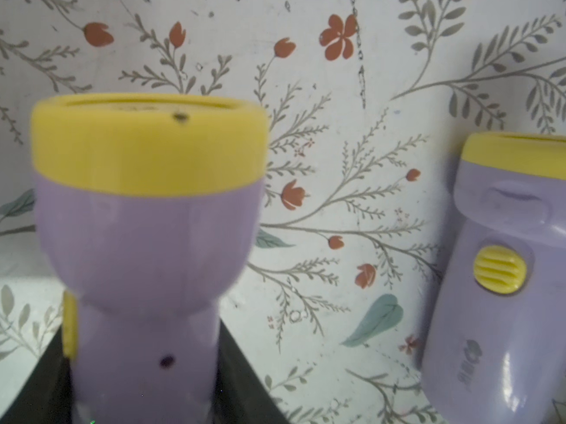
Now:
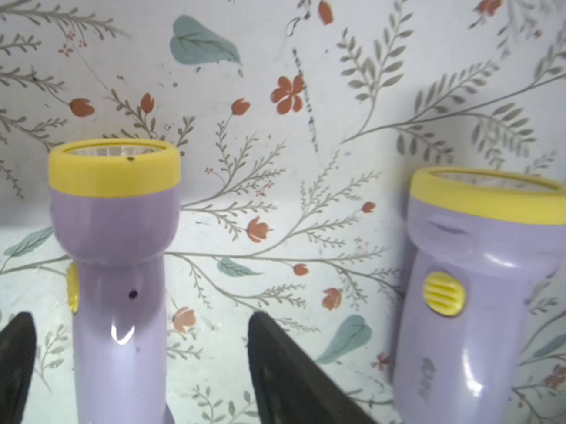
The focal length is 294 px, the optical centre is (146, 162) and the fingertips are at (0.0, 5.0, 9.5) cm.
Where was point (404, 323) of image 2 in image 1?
[439, 304]
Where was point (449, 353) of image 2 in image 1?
[500, 335]
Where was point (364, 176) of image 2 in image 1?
[412, 139]
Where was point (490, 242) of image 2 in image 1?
out of view
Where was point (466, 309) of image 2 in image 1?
[525, 286]
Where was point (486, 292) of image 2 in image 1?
[550, 268]
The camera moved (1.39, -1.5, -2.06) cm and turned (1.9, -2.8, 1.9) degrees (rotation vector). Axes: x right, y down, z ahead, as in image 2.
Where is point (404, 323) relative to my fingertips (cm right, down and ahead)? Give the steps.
Same point in image 1: (439, 304)
Lens distortion: small
Without the rotation = (439, 304) rotated by (-1.9, 2.8, -1.9) degrees = (480, 313)
Shift in x = 480 - 404 = 76 px
Pixels from centre = 480 - 146 = 334 px
Depth = (focal length * move right - pixels from centre * move ahead) / shift = (294 * 1.39 - 334 * (-2.06)) / 76 = (408.66 - (-688.04)) / 76 = 1096.7 / 76 = 14.4 cm
Right of the camera: about 12.7 cm
Down from the camera: about 7.4 cm
From the fingertips = (right, down, depth) - fingertips = (12.7, 7.4, 14.4) - (0.0, 5.0, 9.5) = (12.7, 2.4, 4.9) cm
Between the fingers? no
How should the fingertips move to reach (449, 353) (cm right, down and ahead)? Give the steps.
Same point in image 1: (500, 335)
Lens distortion: small
Without the rotation = (500, 335) rotated by (-1.9, 2.8, -1.9) degrees = (552, 347)
Shift in x = 552 - 449 = 103 px
Pixels from centre = 552 - 146 = 406 px
Depth = (focal length * move right - pixels from centre * move ahead) / shift = (294 * 1.39 - 406 * (-2.06)) / 103 = (408.66 - (-836.36)) / 103 = 1245.02 / 103 = 12.1 cm
Right of the camera: about 12.6 cm
Down from the camera: about 7.4 cm
From the fingertips = (right, down, depth) - fingertips = (12.6, 7.4, 12.1) - (0.0, 5.0, 9.5) = (12.6, 2.4, 2.6) cm
Between the fingers? no
